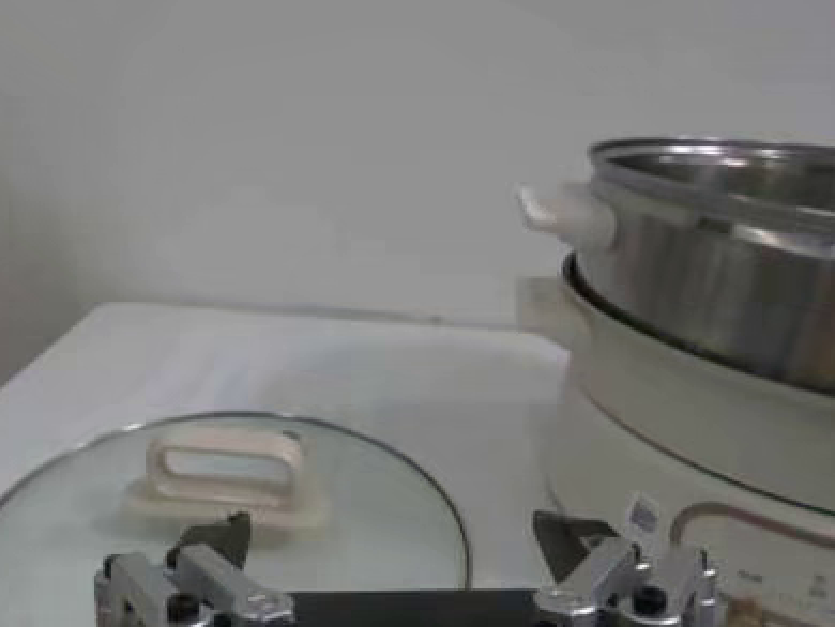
Input: How wide does the handle at pixel (x=568, y=215) measure?
Output: about 0.046m
Input: How far into the scene is the handle at pixel (x=568, y=215), counting from the camera?
Output: about 0.368m
Input: depth from camera for the lid at pixel (x=358, y=529)
Output: about 0.427m
